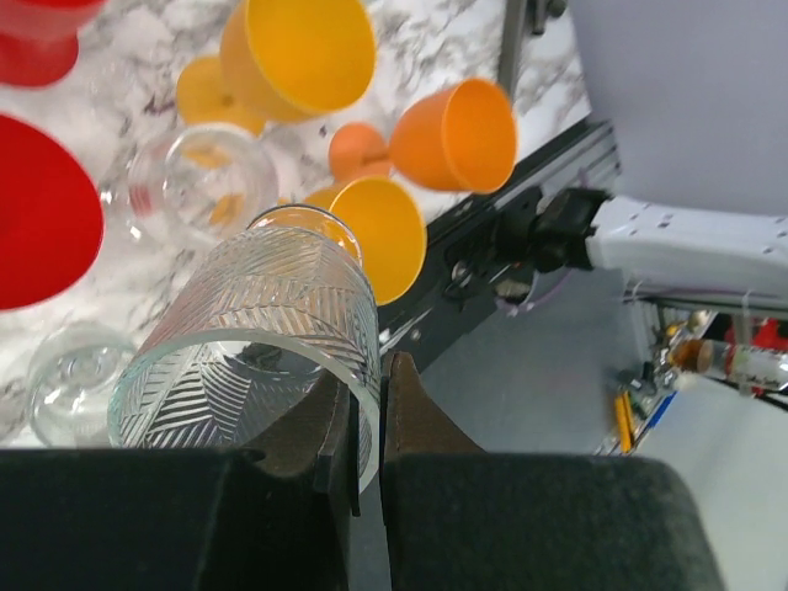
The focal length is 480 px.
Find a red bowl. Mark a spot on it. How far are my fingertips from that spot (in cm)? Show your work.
Where the fingertips would meet: pixel (376, 362), depth ~ 14.9 cm
Red bowl: pixel (51, 203), depth ~ 22.3 cm
Forward = object depth - fingertip depth = 22.3 - 14.9 = 7.4 cm
Right of the fingertips ~ -15.6 cm
Down from the fingertips ~ -6.5 cm
Distance = sqrt(forward**2 + right**2 + down**2) = sqrt(7.4**2 + (-15.6)**2 + (-6.5)**2) = 18.4 cm
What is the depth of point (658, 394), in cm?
97.7
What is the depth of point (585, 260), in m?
0.516
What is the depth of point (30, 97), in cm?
32.5
